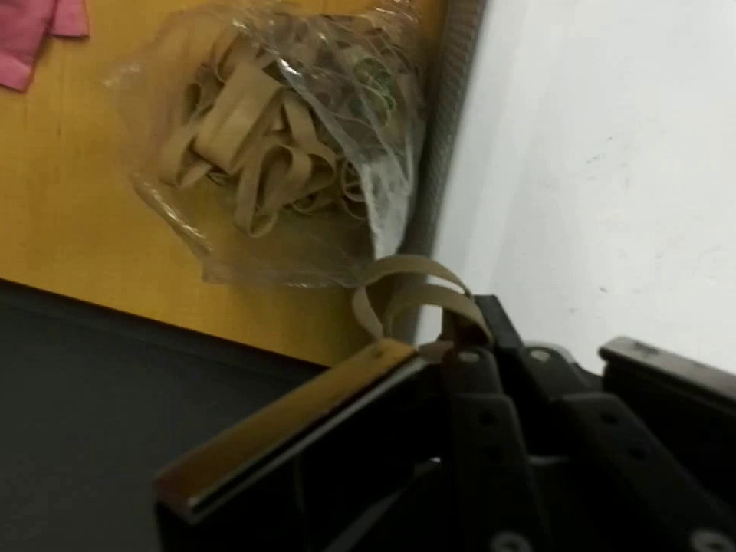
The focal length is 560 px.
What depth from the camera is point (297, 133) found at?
0.971ft

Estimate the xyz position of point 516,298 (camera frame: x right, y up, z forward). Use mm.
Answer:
(93, -14, 350)

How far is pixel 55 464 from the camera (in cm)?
48.9

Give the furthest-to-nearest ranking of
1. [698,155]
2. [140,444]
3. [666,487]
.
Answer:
[140,444]
[698,155]
[666,487]

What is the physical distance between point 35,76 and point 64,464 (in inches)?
13.10

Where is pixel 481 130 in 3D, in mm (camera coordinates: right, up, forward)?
(63, 81, 310)

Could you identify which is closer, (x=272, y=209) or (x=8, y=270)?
(x=272, y=209)

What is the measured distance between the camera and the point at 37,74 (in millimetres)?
480

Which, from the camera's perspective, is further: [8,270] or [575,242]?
[8,270]

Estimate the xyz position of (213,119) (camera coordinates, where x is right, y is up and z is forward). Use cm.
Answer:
(-8.1, 8.3, 29.8)

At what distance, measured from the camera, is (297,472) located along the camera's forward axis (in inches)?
3.88

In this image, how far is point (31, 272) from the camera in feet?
1.826

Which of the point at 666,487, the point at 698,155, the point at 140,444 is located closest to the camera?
the point at 666,487

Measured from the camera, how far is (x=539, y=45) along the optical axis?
292 mm

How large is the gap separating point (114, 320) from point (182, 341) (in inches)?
2.81

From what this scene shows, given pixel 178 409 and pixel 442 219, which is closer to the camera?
pixel 442 219

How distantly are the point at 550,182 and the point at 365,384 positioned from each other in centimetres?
24.2

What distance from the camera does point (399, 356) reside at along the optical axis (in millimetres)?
127

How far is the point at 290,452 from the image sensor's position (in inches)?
3.85

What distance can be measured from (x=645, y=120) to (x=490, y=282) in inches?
4.88

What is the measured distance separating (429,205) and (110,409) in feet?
1.243

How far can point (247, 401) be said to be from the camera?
1.853 ft

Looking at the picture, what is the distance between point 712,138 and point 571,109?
0.079 metres
